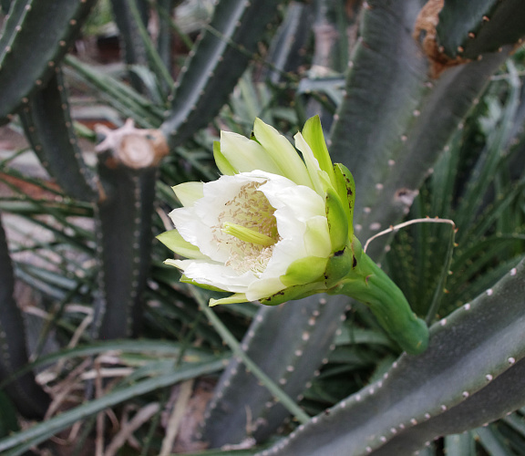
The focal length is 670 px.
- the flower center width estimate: 4.5 centimeters
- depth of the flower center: 32.6 centimeters
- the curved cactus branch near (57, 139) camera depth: 64.0 centimeters
